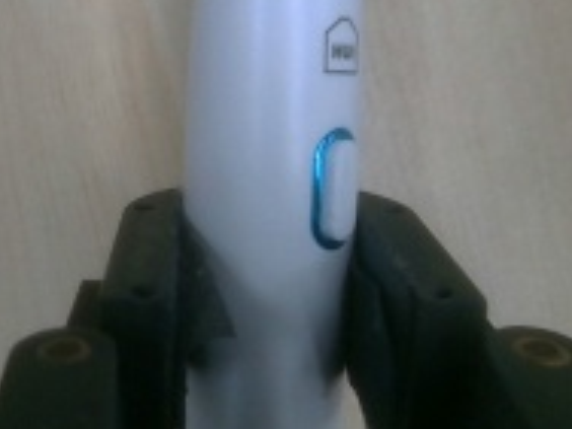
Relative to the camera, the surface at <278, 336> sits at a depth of 0.090m.
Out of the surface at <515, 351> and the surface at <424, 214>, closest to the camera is the surface at <515, 351>.
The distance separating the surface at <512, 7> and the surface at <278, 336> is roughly 0.078m.
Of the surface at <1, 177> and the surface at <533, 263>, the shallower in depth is the surface at <1, 177>.
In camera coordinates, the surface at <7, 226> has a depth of 0.117m.
